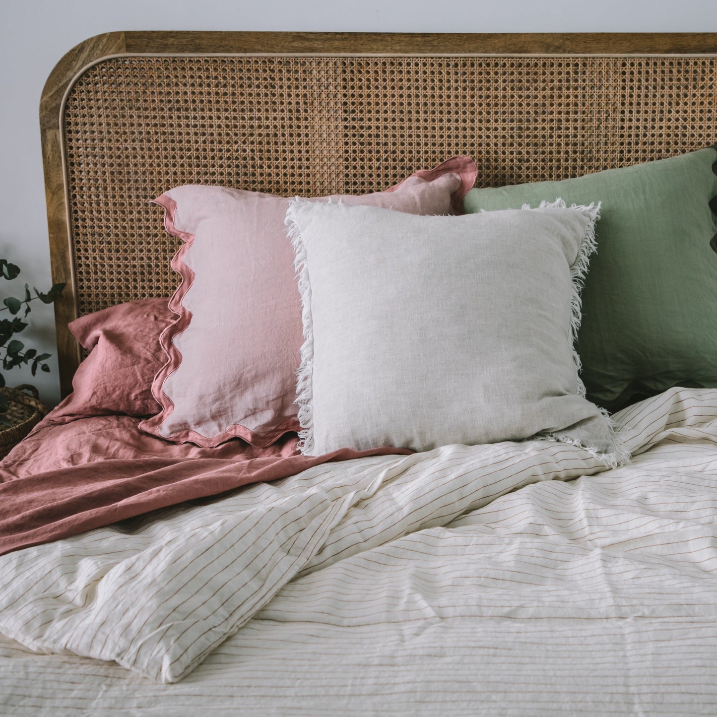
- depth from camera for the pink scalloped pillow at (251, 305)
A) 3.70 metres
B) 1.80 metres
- B) 1.80 metres
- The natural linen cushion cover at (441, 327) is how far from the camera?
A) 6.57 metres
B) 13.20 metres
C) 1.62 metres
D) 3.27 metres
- C) 1.62 metres
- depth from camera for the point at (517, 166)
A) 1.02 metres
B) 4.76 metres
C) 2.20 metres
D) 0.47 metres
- C) 2.20 metres
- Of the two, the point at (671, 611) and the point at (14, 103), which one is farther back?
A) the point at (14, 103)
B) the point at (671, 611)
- A) the point at (14, 103)
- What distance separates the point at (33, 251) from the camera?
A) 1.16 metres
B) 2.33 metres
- B) 2.33 metres
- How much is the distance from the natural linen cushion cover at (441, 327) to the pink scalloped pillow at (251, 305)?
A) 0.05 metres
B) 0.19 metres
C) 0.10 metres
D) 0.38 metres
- D) 0.38 metres
